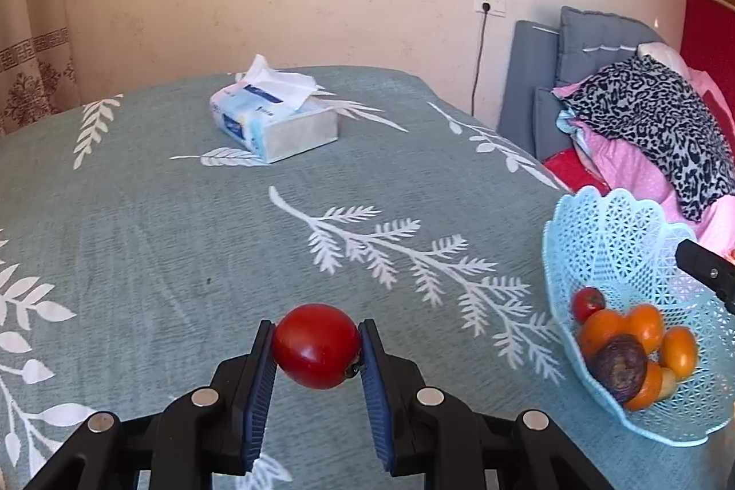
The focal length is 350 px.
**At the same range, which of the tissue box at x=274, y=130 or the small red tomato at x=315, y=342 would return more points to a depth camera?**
The tissue box.

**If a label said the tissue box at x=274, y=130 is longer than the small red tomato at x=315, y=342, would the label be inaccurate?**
No.

